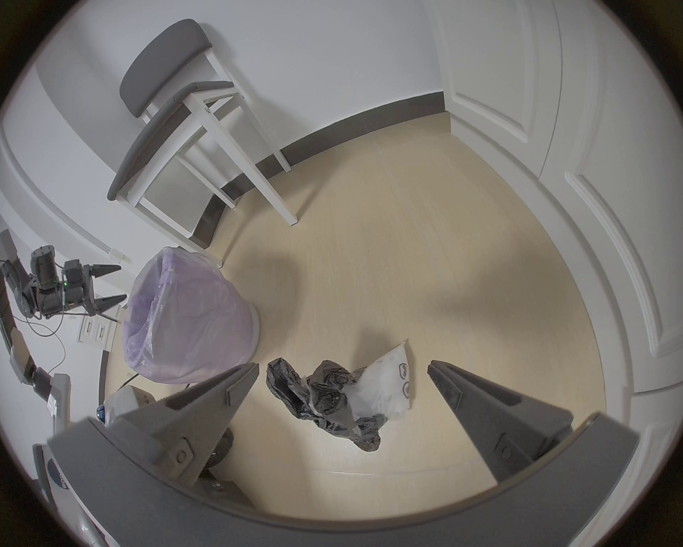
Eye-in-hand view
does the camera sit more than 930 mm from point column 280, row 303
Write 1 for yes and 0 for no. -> 0
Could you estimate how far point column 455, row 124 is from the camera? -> 423 mm
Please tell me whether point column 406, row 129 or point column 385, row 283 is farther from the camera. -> point column 406, row 129
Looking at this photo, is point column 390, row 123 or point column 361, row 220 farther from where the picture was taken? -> point column 390, row 123
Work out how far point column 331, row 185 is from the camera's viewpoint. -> 553 mm
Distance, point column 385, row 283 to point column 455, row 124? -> 567 mm
